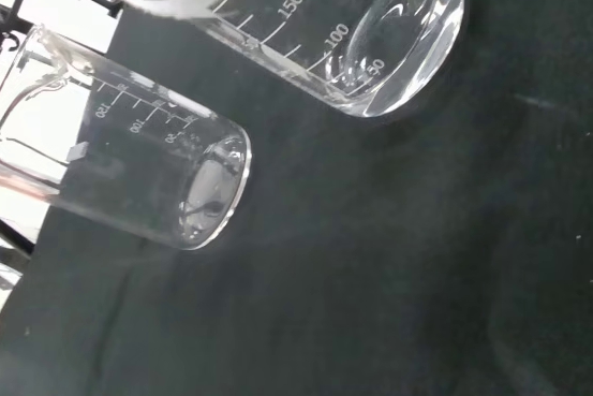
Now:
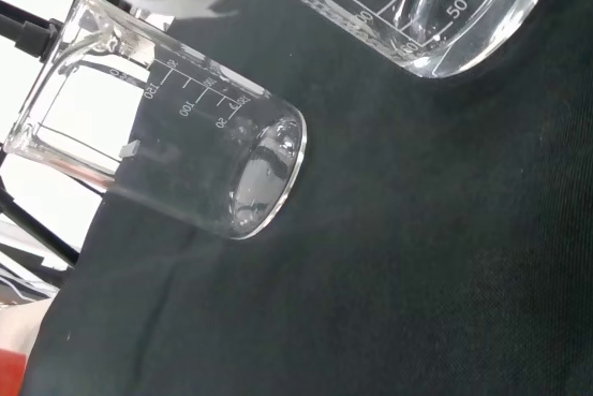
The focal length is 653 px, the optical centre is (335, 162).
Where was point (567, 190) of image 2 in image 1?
[461, 234]
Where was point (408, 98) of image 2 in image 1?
[339, 130]
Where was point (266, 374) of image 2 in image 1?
[215, 377]
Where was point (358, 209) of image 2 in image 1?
[295, 231]
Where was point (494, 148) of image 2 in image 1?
[407, 189]
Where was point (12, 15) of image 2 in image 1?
out of view
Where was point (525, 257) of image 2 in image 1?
[427, 288]
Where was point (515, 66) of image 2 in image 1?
[426, 114]
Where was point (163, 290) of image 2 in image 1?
[119, 291]
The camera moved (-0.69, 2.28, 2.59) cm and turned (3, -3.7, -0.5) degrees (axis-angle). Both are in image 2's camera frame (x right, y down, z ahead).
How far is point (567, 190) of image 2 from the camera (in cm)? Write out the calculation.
Match in image 1: (461, 234)
Lens distortion: small
Without the rotation = (461, 234) rotated by (-3, 3.7, 0.5) degrees = (506, 271)
Disparity in y = 271 - 190 = 81 px
Pixels from centre = 271 - 162 = 109 px
Depth = (focal length * move down - pixels from centre * move ahead) / disparity = (653 * 2.28 - 109 * 2.59) / 81 = (1488.84 - 282.31) / 81 = 1206.53 / 81 = 14.9 cm
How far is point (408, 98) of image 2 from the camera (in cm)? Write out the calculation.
Match in image 1: (339, 130)
Lens distortion: small
Without the rotation = (339, 130) rotated by (-3, 3.7, 0.5) degrees = (381, 164)
Disparity in y = 164 - 98 = 66 px
Pixels from centre = 164 - 162 = 2 px
Depth = (focal length * move down - pixels from centre * move ahead) / disparity = (653 * 2.28 - 2 * 2.59) / 66 = (1488.84 - 5.18) / 66 = 1483.66 / 66 = 22.5 cm
